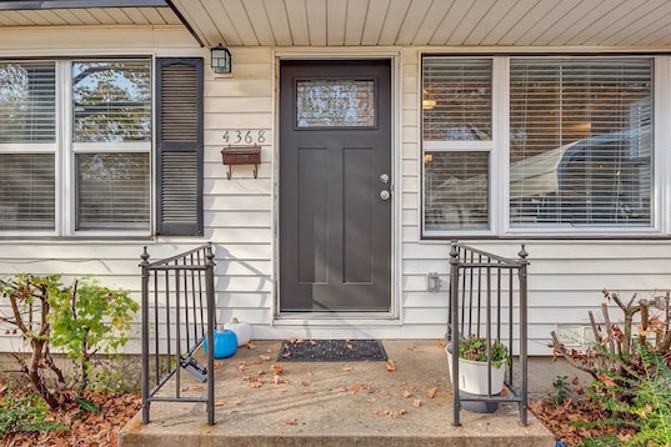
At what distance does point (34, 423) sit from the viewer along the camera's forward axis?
8.52ft

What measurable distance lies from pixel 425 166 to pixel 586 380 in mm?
1993

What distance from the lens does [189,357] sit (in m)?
2.43

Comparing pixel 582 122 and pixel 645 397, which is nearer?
pixel 645 397

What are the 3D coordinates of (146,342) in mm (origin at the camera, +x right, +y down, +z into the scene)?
(-902, 570, 1970)

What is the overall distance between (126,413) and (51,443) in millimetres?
406

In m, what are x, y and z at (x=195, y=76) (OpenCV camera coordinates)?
(-1.04, -1.10, 2.96)

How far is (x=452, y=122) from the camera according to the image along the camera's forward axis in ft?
9.61

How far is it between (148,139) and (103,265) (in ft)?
3.26

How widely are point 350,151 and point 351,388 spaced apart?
1680 mm

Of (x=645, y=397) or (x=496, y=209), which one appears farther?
(x=496, y=209)

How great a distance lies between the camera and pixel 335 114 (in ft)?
9.99

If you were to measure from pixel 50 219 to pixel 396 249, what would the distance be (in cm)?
264

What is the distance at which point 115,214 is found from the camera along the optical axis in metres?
3.10

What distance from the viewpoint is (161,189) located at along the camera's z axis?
9.83ft

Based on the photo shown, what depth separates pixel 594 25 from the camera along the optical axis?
8.18 feet

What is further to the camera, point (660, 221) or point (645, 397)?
point (660, 221)

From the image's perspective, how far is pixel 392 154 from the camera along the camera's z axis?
2975mm

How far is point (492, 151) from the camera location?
9.47 ft

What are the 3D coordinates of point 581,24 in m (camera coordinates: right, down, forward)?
(1.64, -1.33, 2.48)

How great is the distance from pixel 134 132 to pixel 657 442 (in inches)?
150
